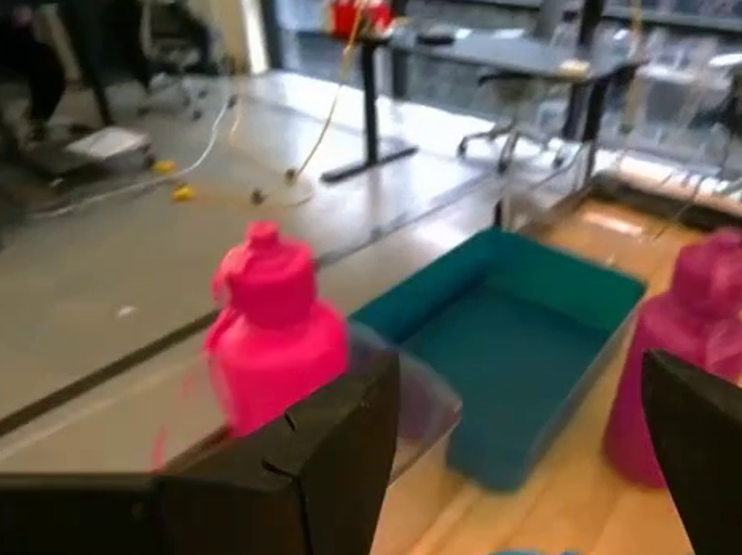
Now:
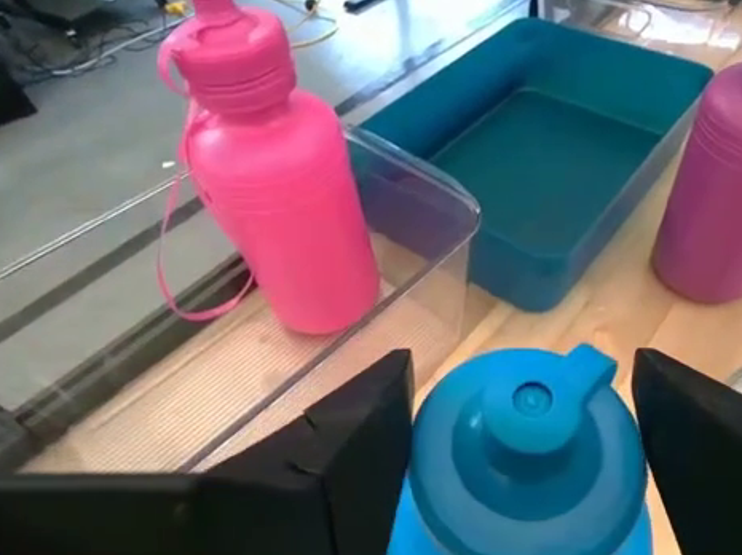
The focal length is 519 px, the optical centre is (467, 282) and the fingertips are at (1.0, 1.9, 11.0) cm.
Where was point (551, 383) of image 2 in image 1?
out of view
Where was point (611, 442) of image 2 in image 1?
out of view
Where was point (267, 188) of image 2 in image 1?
[278, 381]
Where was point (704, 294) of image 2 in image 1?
[650, 480]
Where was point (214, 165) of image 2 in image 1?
[235, 358]
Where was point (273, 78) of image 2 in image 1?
[300, 298]
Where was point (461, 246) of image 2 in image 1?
[443, 438]
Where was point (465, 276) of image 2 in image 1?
[443, 461]
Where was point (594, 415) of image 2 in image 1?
out of view
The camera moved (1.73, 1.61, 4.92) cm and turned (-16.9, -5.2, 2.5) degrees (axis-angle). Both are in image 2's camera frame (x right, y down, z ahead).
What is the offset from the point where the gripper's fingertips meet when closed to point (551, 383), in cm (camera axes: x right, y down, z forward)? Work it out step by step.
In image 1: out of view, so can't triangulate
Depth by eye ≈ 9.1 cm
Right of the camera = (x − centre x) × depth ÷ focal length = (551 − 467) × 9.1 ÷ 519 = 1.5 cm
Down from the camera = (y − centre y) × depth ÷ focal length = (383 − 282) × 9.1 ÷ 519 = 1.8 cm
From the fingertips = (right, down, depth) − fingertips = (1.5, 1.8, 9.1) − (1.0, 1.9, 11.0) = (0.5, -0.1, -1.9) cm
Between the fingers? yes
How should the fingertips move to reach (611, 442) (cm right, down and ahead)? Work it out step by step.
In image 1: out of view, so can't triangulate
Depth by eye ≈ 9.4 cm
Right of the camera = (x − centre x) × depth ÷ focal length = (611 − 467) × 9.4 ÷ 519 = 2.6 cm
Down from the camera = (y − centre y) × depth ÷ focal length = (442 − 282) × 9.4 ÷ 519 = 2.9 cm
From the fingertips = (right, down, depth) − fingertips = (2.6, 2.9, 9.4) − (1.0, 1.9, 11.0) = (1.6, 1.0, -1.6) cm
Between the fingers? yes
